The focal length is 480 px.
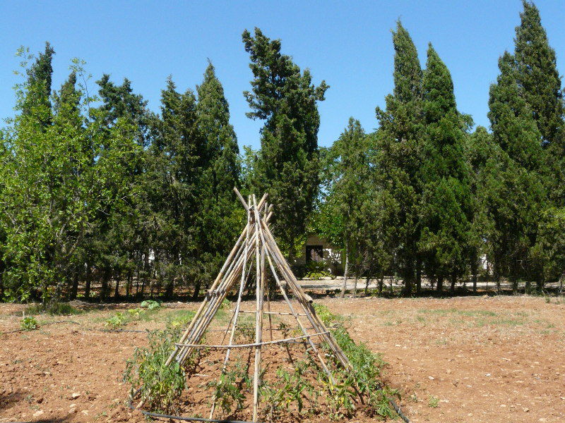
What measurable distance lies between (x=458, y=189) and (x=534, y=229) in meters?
2.84

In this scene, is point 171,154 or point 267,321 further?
point 171,154

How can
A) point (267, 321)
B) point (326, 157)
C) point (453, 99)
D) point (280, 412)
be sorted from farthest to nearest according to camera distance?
point (326, 157) → point (453, 99) → point (267, 321) → point (280, 412)

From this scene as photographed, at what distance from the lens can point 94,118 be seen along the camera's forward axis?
1552 cm

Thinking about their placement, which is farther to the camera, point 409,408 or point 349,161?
point 349,161

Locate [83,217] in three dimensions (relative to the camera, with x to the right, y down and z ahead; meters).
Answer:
(-5.42, 0.16, 13.19)

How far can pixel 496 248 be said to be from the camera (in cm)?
1698

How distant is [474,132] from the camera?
23.2 meters

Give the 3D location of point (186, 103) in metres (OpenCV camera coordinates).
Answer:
(-3.51, -3.92, 17.58)

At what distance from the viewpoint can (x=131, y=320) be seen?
11.2 meters

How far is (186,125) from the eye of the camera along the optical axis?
17.9 meters

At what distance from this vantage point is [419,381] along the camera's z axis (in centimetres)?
609

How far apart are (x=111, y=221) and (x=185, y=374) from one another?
11771 millimetres

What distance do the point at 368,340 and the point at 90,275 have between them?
1217 cm

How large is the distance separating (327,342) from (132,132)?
15652mm

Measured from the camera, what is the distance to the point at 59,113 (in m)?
13.3

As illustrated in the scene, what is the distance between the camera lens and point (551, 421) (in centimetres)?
474

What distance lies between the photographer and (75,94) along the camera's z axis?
13883 mm

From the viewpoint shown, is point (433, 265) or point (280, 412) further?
point (433, 265)

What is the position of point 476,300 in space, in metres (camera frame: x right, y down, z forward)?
(6.00, 2.76, 14.96)

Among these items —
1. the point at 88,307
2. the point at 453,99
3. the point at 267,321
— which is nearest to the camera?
the point at 267,321

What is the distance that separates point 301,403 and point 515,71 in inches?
788

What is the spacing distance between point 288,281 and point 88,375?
2.92m
